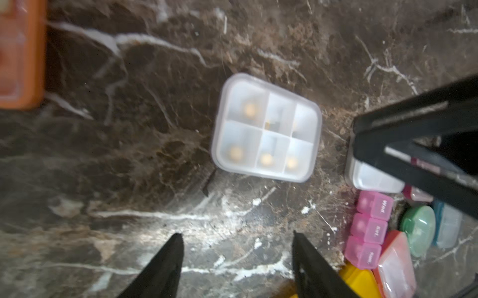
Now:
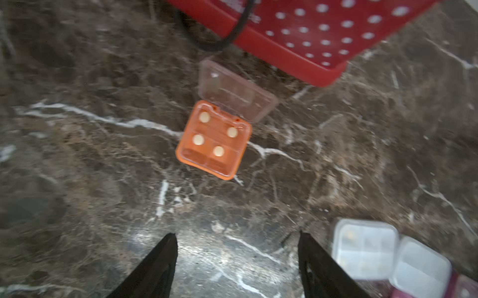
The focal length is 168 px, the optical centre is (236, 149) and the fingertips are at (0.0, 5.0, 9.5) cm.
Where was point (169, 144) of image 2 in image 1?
out of view
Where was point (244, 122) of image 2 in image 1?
out of view
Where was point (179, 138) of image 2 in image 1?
out of view
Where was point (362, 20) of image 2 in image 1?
out of view
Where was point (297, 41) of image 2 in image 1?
out of view
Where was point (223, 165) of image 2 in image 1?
[7, 81]
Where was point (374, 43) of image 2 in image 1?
out of view
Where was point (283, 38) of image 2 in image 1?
out of view
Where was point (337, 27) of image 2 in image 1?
out of view
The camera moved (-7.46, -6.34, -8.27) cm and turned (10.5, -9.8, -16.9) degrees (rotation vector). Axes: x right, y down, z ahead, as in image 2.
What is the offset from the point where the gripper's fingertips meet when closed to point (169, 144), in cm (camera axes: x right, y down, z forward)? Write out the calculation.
Match in image 1: out of view, so can't triangulate
Depth ≈ 19.1 cm
Right of the camera ≈ -7.6 cm
Down from the camera ≈ -0.4 cm
From the fingertips = (right, down, depth) − fingertips = (-7.6, -0.4, 19.1) − (0.0, 5.0, 9.5) = (-7.6, -5.4, 9.6) cm
Between the fingers? no
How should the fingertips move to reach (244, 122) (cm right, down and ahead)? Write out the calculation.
Match in image 1: out of view, so can't triangulate
Depth ≈ 19.1 cm
Right of the camera ≈ 0.8 cm
Down from the camera ≈ -2.9 cm
From the fingertips = (right, down, depth) − fingertips = (0.8, -2.9, 19.1) − (0.0, 5.0, 9.5) = (0.8, -7.9, 9.6) cm
Between the fingers? no
